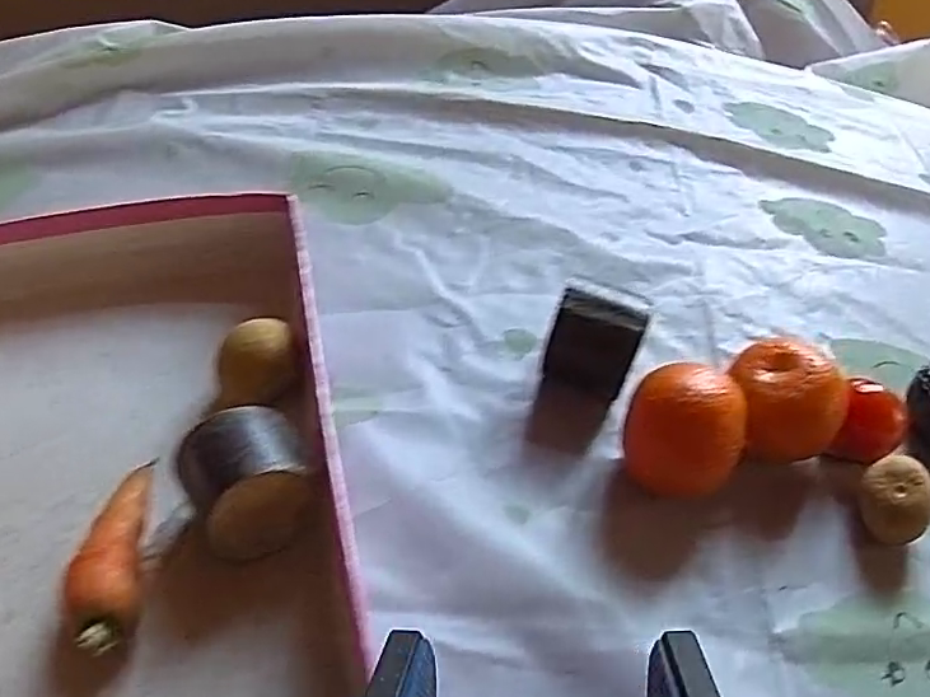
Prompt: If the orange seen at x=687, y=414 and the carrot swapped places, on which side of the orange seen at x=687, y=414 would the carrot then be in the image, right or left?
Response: Right.

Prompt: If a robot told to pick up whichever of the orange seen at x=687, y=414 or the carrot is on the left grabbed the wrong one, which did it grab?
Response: The orange.

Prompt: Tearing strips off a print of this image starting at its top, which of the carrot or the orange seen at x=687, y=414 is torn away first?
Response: The orange.

